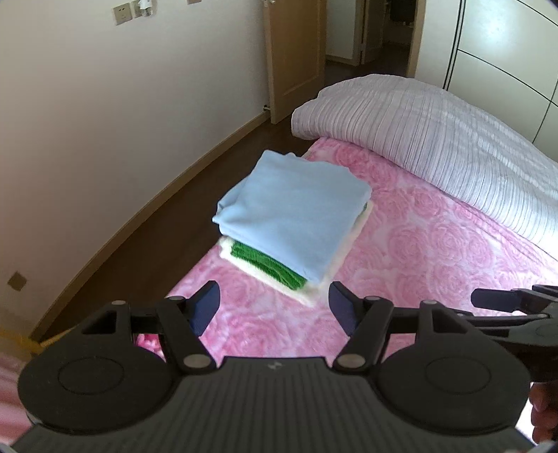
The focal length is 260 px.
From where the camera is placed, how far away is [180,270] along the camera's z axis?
53.20 inches

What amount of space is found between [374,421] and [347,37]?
4.274 m

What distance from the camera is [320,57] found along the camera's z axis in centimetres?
250.3

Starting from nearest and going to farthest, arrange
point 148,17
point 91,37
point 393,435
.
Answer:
point 393,435, point 91,37, point 148,17

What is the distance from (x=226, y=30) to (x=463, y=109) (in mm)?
1496

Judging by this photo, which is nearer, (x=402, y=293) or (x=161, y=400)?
(x=161, y=400)

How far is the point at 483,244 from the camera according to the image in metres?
0.631

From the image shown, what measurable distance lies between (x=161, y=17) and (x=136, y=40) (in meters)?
0.194

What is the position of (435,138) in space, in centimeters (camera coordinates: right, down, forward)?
(54.4, -30.5, 75.8)

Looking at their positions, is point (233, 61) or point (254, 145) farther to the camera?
point (254, 145)

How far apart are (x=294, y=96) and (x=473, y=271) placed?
233.1 cm

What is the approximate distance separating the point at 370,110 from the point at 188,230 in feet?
3.894

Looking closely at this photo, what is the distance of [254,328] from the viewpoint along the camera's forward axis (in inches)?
19.74

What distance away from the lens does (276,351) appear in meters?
0.473

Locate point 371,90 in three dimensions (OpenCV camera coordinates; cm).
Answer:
(38.6, -56.4, 94.3)

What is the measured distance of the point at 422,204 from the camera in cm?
73.1

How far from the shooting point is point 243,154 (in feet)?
6.453

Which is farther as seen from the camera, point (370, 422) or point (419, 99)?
point (419, 99)

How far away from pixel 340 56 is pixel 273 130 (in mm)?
2390

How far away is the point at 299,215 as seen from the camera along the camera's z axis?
1.629 ft

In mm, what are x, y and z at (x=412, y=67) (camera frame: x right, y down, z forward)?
(1141, -1348, 1729)

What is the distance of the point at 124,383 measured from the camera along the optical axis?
0.148 feet

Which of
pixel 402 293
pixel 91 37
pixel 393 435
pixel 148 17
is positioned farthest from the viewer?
pixel 148 17
